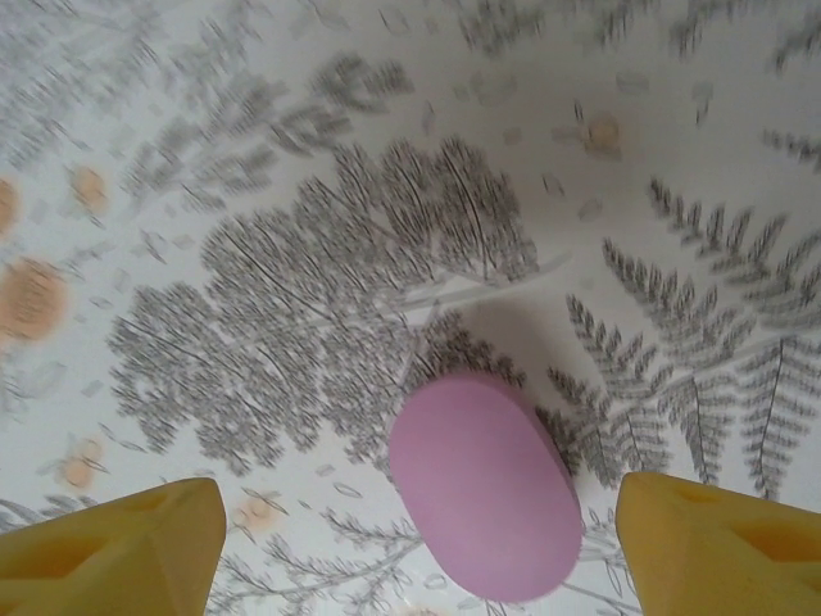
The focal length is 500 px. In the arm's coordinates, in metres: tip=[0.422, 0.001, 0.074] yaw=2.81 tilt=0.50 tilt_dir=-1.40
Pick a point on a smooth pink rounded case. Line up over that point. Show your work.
Smooth pink rounded case: at (477, 469)
Spot straight below the gripper: (448, 455)
Gap right in the image ~ 0.006 m
Gap up in the image ~ -0.003 m
Image right, in the arm's axes = (cos(yaw), sin(yaw)) = (cos(2.81), sin(2.81)) = (-0.946, 0.326)
Image up, in the arm's axes = (-sin(yaw), cos(yaw)) = (-0.326, -0.946)
Move = gap right * image right + gap up * image up = 0.006 * (-0.946, 0.326) + (-0.003) * (-0.326, -0.946) = (-0.005, 0.005) m
Goal = tip + move = (0.422, 0.001) + (-0.005, 0.005) = (0.417, 0.006) m
Distance to move = sqrt((-0.005)**2 + 0.005**2) = 0.007 m
Lined up to begin with (within 0.02 m)? 0.007 < 0.02, so yes
